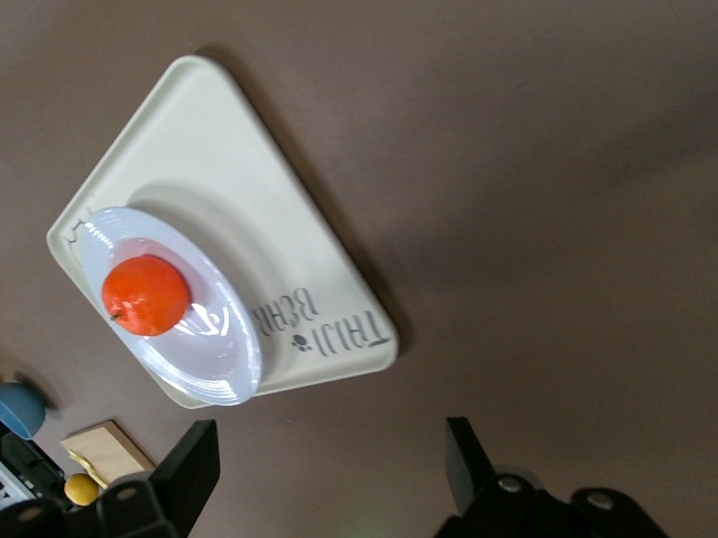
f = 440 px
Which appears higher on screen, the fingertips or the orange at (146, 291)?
the orange at (146, 291)
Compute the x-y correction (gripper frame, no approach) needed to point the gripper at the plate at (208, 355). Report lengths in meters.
left 0.155 meters and down 0.070 meters
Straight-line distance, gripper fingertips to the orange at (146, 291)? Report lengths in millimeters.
285 millimeters
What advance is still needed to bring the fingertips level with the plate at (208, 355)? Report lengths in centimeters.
30.8 centimeters
